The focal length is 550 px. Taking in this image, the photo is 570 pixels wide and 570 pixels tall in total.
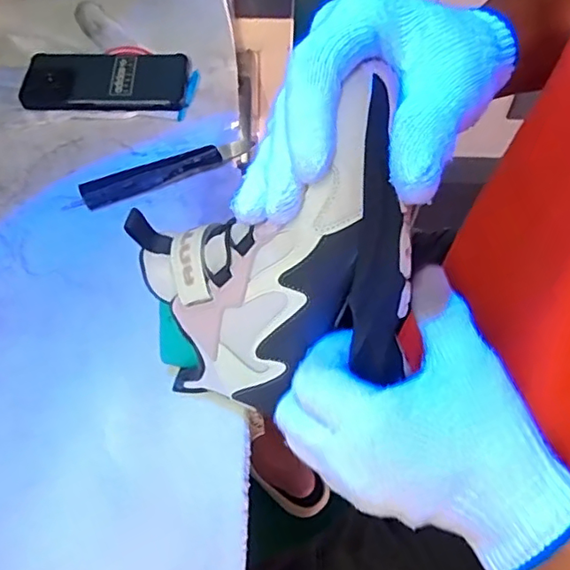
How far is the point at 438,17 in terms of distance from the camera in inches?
10.39

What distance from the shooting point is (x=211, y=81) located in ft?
1.98

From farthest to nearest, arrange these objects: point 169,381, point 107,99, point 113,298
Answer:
point 107,99 → point 113,298 → point 169,381

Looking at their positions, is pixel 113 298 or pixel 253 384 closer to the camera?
pixel 253 384

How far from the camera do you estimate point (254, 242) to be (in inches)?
11.63

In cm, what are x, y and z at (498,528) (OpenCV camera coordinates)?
(10.6, 12.1, 27.5)

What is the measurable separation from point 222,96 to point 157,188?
0.16 meters

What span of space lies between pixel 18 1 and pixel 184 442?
0.53 metres

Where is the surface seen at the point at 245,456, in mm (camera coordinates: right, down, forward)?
(-26, 113, 363)

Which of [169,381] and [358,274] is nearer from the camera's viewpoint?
[358,274]

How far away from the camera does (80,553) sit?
31.9 centimetres

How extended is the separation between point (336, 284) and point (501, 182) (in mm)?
111

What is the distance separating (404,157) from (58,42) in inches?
20.55

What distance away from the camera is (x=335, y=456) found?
28.2 cm

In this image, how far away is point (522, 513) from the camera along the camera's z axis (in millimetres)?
269

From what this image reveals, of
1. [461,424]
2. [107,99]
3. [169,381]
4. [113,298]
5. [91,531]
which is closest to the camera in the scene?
[461,424]

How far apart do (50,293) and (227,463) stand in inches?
7.73

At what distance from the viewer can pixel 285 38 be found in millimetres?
671

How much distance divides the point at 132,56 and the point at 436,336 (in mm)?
477

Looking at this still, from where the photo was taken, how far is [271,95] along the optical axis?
2.341 ft

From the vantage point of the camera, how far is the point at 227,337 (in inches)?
12.79

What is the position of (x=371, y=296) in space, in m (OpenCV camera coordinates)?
(0.045, 0.006, 0.288)
